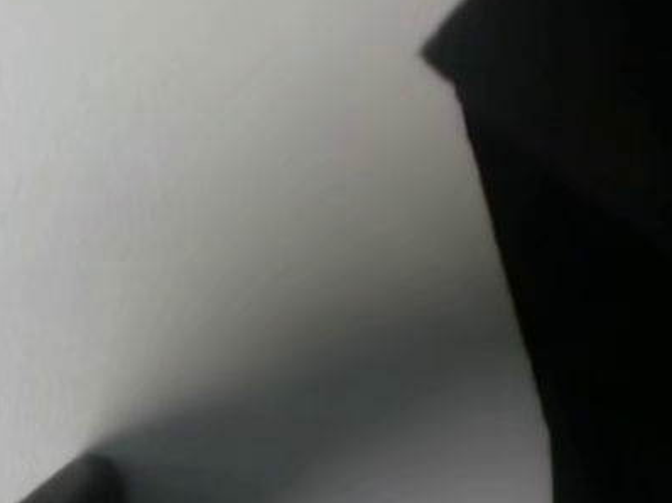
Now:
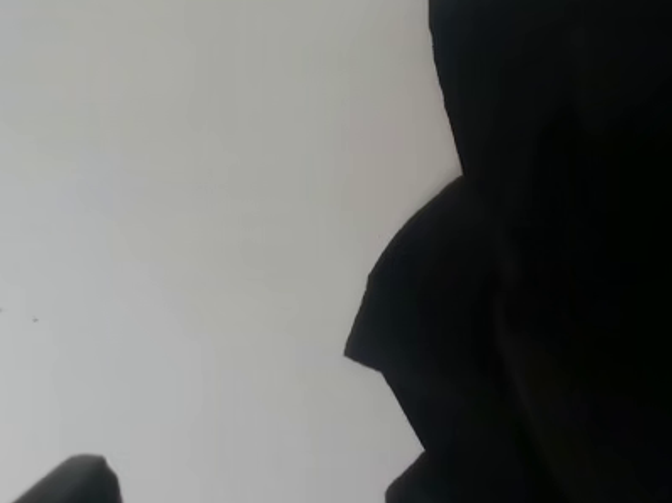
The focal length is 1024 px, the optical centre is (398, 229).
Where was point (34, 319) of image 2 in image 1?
out of view
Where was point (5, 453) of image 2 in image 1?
out of view
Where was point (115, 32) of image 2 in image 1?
out of view
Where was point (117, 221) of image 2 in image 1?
out of view
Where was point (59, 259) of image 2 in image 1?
out of view
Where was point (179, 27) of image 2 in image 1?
out of view
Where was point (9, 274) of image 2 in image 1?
out of view
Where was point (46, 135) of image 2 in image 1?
out of view
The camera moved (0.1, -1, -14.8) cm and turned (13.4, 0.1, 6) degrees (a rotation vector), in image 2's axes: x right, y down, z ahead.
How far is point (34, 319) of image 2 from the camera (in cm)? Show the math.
Match in image 1: out of view, so can't triangulate
Estimated depth ≈ 23.9 cm
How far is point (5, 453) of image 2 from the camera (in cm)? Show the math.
Match in image 1: out of view, so can't triangulate
Estimated depth ≈ 24.1 cm
